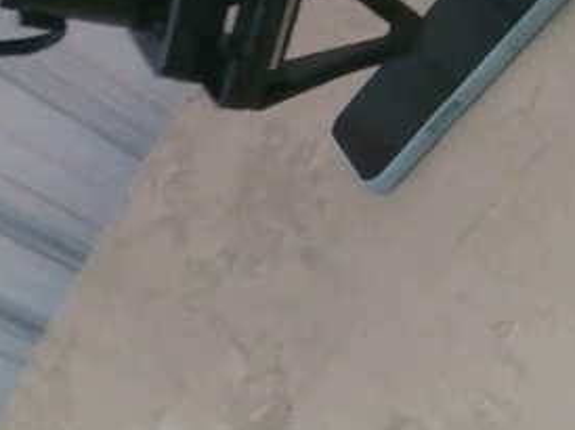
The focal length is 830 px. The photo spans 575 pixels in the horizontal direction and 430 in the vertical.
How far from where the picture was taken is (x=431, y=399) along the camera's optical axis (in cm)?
33.8

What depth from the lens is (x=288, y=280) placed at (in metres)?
0.45

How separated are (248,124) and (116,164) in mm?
207

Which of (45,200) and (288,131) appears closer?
(288,131)

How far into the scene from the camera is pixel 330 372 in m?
0.39

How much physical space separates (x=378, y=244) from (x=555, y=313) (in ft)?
0.36

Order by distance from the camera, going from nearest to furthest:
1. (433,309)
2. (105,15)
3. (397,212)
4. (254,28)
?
(254,28)
(105,15)
(433,309)
(397,212)

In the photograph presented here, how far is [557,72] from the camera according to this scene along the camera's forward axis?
0.37 m

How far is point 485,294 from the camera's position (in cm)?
34.1

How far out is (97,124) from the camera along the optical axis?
714mm

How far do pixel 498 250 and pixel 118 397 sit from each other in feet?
0.93

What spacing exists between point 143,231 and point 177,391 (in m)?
0.17

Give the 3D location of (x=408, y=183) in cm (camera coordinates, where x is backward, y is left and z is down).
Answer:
(-41.1, -5.9, -1.6)

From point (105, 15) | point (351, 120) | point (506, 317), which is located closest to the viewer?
point (105, 15)

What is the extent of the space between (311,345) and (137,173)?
1.024 feet

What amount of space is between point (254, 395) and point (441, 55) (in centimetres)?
19.7

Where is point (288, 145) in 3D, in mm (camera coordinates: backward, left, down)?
(-514, 0, -43)

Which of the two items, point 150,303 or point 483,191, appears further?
point 150,303

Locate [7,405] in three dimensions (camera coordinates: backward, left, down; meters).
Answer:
(-0.652, 0.224, 0.153)

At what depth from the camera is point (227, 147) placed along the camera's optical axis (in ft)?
1.88

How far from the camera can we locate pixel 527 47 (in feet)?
1.29

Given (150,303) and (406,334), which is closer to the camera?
(406,334)

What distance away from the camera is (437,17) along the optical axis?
1.444 feet
